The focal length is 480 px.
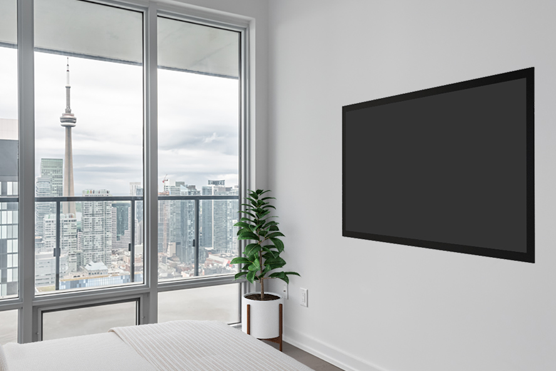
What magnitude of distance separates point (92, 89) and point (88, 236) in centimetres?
108

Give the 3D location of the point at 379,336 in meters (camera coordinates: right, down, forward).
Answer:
(0.63, 0.97, 3.19)

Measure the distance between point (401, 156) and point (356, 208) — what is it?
0.48 metres

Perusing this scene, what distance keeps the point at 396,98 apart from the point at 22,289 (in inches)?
107

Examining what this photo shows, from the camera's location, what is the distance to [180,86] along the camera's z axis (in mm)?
3859

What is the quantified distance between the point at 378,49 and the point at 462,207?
114cm

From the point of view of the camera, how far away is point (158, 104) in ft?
12.2

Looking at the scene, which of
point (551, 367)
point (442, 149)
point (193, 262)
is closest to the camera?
point (551, 367)

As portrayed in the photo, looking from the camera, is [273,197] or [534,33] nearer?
[534,33]

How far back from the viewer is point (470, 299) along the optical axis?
2666mm

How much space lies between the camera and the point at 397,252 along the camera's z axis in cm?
307

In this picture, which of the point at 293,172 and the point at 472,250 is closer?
the point at 472,250

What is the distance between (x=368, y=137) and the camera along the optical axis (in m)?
3.24

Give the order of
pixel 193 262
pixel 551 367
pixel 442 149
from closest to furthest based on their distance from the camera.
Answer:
pixel 551 367 < pixel 442 149 < pixel 193 262

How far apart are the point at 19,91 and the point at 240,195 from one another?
6.35 feet

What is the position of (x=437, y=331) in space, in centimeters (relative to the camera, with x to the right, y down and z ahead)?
(88, 82, 283)

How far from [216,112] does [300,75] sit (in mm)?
776

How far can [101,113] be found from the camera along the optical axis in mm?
3437

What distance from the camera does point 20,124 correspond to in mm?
3057

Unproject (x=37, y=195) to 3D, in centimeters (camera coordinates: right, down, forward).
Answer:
(-166, 7, 312)

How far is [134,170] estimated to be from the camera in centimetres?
359

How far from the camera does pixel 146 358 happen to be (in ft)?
6.71
